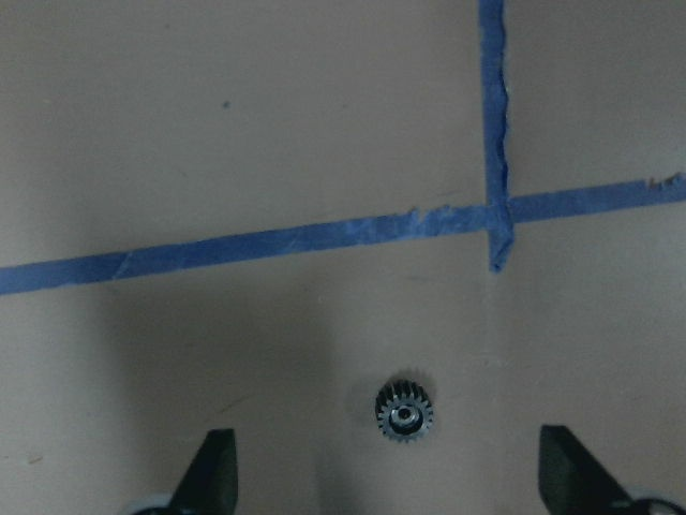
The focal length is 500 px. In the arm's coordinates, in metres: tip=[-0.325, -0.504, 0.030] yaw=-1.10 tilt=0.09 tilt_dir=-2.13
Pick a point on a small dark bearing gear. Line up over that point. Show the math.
Small dark bearing gear: pixel (403, 405)
Spot straight below the gripper: (374, 390)
Gap right in the picture ≈ 0.011 m
Gap up in the picture ≈ -0.003 m
Picture right, in the arm's axes = (cos(yaw), sin(yaw)) = (cos(-1.10), sin(-1.10)) = (0.454, -0.891)
Picture up, in the arm's axes = (-sin(yaw), cos(yaw)) = (0.891, 0.454)
Move = gap right · picture right + gap up · picture up = 0.011 · (0.454, -0.891) + (-0.003) · (0.891, 0.454) = (0.002, -0.011) m
New position = tip + move = (-0.325, -0.504) + (0.002, -0.011) = (-0.323, -0.515) m
Length of the move = √(0.002² + (-0.011)²) = 0.011 m
Lined up before moving (within 0.02 m)? 0.011 < 0.02, so yes
